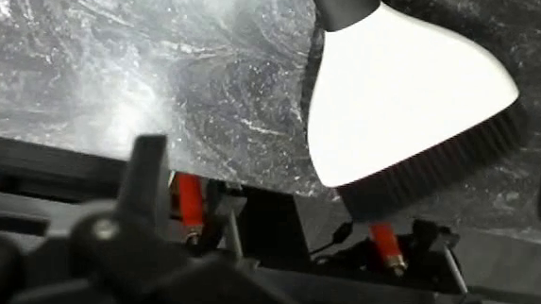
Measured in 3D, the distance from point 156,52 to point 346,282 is 26.3 centimetres.
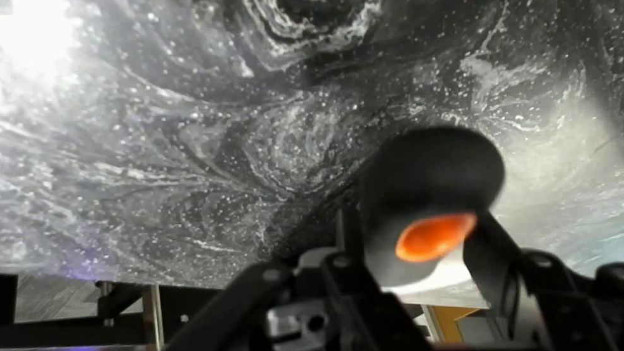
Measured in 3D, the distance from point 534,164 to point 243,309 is 22.9 centimetres.
